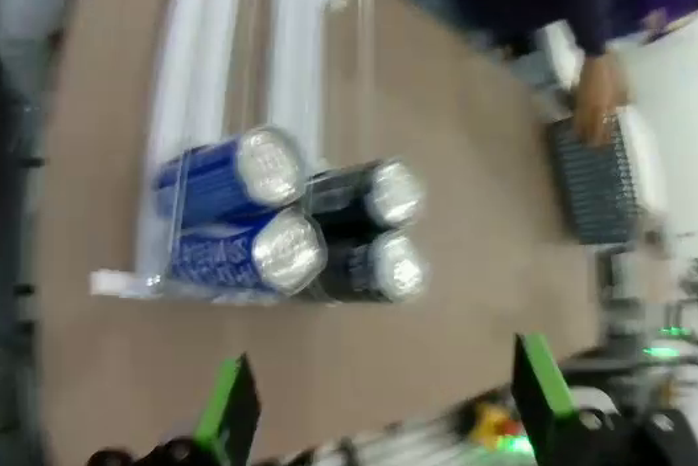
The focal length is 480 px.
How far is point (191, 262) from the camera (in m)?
0.328
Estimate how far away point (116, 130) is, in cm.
34.7
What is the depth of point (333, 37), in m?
0.552
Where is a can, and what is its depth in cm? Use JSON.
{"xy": [249, 176], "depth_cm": 26.9}
